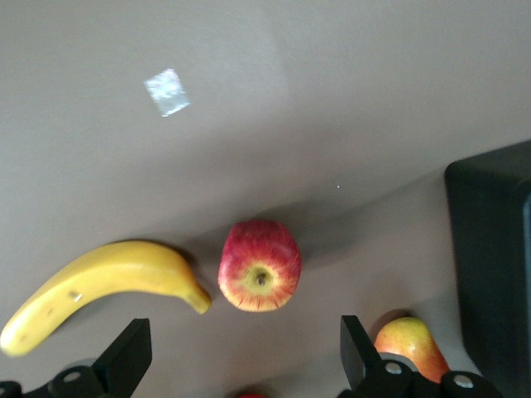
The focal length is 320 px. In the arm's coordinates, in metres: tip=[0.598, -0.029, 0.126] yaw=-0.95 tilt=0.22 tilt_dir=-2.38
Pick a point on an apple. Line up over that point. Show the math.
Apple: at (260, 265)
Going straight down, the gripper lands at: (250, 258)
Gap right in the picture ≈ 0.008 m
Gap up in the picture ≈ -0.007 m
Picture right, in the arm's axes = (cos(yaw), sin(yaw)) = (cos(-0.95), sin(-0.95)) = (0.582, -0.813)
Picture up, in the arm's axes = (-sin(yaw), cos(yaw)) = (0.813, 0.582)
Move = gap right × picture right + gap up × picture up = 0.008 × (0.582, -0.813) + (-0.007) × (0.813, 0.582) = (-0.001, -0.011) m
Target = tip + move = (0.598, -0.029) + (-0.001, -0.011) = (0.597, -0.040) m
Distance to move = √((-0.001)² + (-0.011)²) = 0.011 m
Lined up before moving (within 0.02 m)? 0.011 < 0.02, so yes
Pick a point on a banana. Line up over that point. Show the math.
Banana: at (129, 265)
Going straight down, the gripper lands at: (250, 258)
Gap right in the picture ≈ -0.098 m
Gap up in the picture ≈ -0.016 m
Picture right, in the arm's axes = (cos(yaw), sin(yaw)) = (cos(-0.95), sin(-0.95)) = (0.582, -0.813)
Picture up, in the arm's axes = (-sin(yaw), cos(yaw)) = (0.813, 0.582)
Move = gap right × picture right + gap up × picture up = -0.098 × (0.582, -0.813) + (-0.016) × (0.813, 0.582) = (-0.070, 0.070) m
Target = tip + move = (0.598, -0.029) + (-0.070, 0.070) = (0.528, 0.041) m
Distance to move = √((-0.070)² + 0.070²) = 0.099 m
Lined up before moving (within 0.02 m)? 0.099 ≥ 0.02, so no
